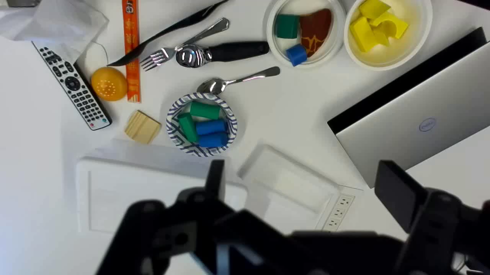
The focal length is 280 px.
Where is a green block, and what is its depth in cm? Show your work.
Location: (287, 26)
Edge pixels: (274, 26), (299, 26)
Size in pixels = 299 - 274 = 25 px
True size ≈ 4.6 cm
Depth = focal length * true size / size in pixels = 280 * 4.6 / 25 = 51.5 cm
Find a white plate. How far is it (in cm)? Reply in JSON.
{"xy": [273, 50], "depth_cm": 54.8}
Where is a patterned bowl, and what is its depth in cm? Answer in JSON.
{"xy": [174, 131], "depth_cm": 60.1}
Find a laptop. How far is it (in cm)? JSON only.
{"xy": [417, 122], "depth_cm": 58.9}
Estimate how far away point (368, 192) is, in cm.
73.3
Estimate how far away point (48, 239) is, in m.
0.77
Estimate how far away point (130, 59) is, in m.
0.54
